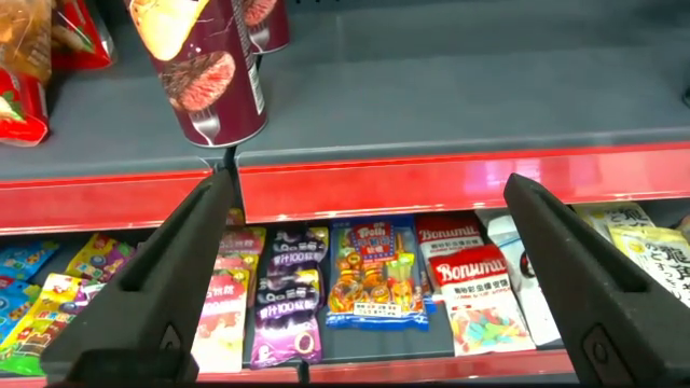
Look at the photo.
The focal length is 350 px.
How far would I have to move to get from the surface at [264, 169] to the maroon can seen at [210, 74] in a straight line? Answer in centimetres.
Approx. 7.0 centimetres.

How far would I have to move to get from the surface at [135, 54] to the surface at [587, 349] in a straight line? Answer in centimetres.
Approx. 45.0 centimetres.

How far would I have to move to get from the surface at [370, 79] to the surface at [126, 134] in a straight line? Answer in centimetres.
Approx. 20.9 centimetres.

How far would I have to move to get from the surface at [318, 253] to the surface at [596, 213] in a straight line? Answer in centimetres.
Approx. 54.7 centimetres.

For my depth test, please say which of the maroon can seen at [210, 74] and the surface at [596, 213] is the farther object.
The surface at [596, 213].

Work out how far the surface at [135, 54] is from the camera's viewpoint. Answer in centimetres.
Approx. 37.6 centimetres.

